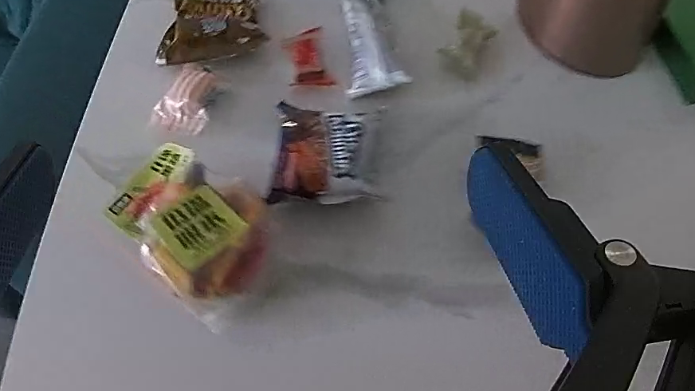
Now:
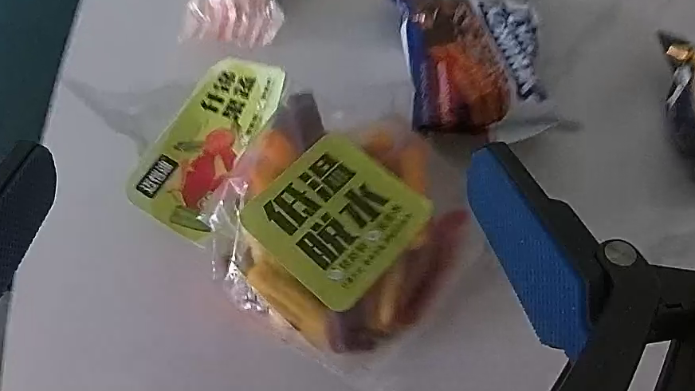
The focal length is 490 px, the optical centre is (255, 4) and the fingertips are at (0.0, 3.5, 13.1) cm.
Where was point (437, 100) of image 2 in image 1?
[284, 175]
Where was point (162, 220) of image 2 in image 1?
[120, 227]
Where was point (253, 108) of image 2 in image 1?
[175, 171]
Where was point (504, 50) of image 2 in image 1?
[333, 147]
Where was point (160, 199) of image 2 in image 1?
[121, 216]
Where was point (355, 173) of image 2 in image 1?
[210, 205]
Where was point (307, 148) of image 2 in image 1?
[190, 192]
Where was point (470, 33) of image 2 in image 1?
[316, 135]
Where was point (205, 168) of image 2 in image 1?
[147, 201]
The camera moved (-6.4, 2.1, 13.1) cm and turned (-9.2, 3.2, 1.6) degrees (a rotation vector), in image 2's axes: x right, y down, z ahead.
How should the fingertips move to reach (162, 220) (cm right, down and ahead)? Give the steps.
In image 1: (120, 227)
Lens distortion: too large to triangulate
Depth by eye ~ 15.1 cm
Right of the camera ~ -3.1 cm
Down from the camera ~ 7.3 cm
Offset = (right, down, depth) - fingertips = (-3.1, 7.3, 15.1) - (0.0, 3.5, 13.1) = (-3.1, 3.8, 2.0) cm
Is that point where the fingertips would close? no
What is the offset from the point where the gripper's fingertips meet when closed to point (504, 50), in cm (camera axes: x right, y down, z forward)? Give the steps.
In image 1: (333, 147)
Lens distortion: too large to triangulate
Depth by eye ~ 17.4 cm
Right of the camera ~ 9.7 cm
Down from the camera ~ 1.8 cm
Offset = (right, down, depth) - fingertips = (9.7, 1.8, 17.4) - (0.0, 3.5, 13.1) = (9.7, -1.7, 4.3) cm
Is that point where the fingertips would close? no
